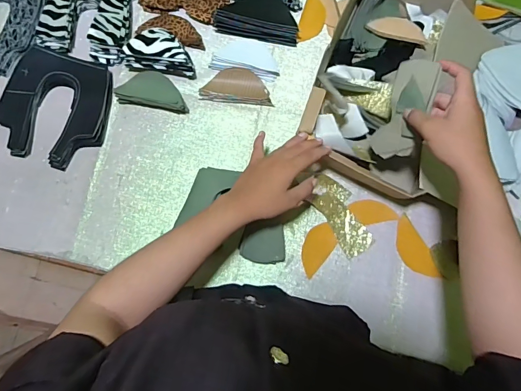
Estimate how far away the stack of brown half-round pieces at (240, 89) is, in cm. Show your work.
Edges: (199, 89), (269, 95)
Actual size ≈ 12.3 cm
Size in the image = √((269 − 199)² + (95 − 89)²) = 70 px
Focal length ≈ 370 px
Distance = focal length × actual size ÷ size in the image = 370 × 12.3 ÷ 70 = 65.0 cm
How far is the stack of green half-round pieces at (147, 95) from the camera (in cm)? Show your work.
Edges: (114, 92), (187, 106)
Actual size ≈ 12.8 cm
Size in the image = √((187 − 114)² + (106 − 92)²) = 74 px
Distance = focal length × actual size ÷ size in the image = 370 × 12.8 ÷ 74 = 64.0 cm
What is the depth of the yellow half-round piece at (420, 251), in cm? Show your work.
Edges: (398, 219), (439, 277)
Actual size ≈ 11.3 cm
Size in the image = √((439 − 398)² + (277 − 219)²) = 71 px
Distance = focal length × actual size ÷ size in the image = 370 × 11.3 ÷ 71 = 58.9 cm
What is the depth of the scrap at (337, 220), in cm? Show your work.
Edges: (318, 174), (368, 248)
Actual size ≈ 14.3 cm
Size in the image = √((368 − 318)² + (248 − 174)²) = 89 px
Distance = focal length × actual size ÷ size in the image = 370 × 14.3 ÷ 89 = 59.4 cm
